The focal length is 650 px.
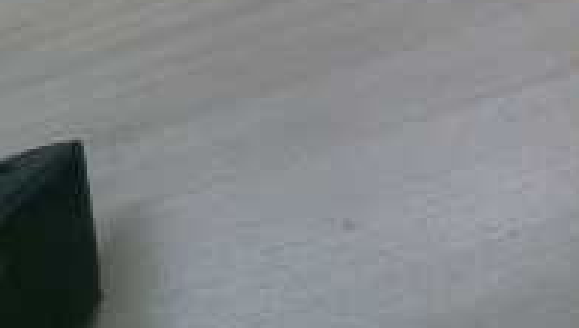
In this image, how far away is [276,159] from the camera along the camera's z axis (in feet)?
0.459

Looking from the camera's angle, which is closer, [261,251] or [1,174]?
[1,174]

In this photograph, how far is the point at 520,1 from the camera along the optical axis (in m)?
0.150

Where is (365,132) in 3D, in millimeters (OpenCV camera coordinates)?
(17, -7, 141)

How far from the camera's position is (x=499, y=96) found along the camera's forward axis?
0.464ft

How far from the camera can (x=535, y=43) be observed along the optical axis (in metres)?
0.146

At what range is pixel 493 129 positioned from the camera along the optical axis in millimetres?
139

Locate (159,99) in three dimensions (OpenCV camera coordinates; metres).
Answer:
(-0.029, -0.015, 0.148)

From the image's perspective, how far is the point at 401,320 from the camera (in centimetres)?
12.5

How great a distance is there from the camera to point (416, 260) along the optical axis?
12.9 centimetres

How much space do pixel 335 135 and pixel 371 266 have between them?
3.0 centimetres

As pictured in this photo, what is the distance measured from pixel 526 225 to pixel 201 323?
2.66 inches

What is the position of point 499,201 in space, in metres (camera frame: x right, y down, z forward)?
(0.044, 0.008, 0.132)

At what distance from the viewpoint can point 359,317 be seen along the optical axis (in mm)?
126

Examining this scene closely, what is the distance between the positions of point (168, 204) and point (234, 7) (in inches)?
1.99

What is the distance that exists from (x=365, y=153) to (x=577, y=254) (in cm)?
4.8

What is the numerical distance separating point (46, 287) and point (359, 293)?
0.062 metres

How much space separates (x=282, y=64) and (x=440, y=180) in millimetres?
45

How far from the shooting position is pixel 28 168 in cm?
8.7

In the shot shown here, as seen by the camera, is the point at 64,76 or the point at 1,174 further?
the point at 64,76
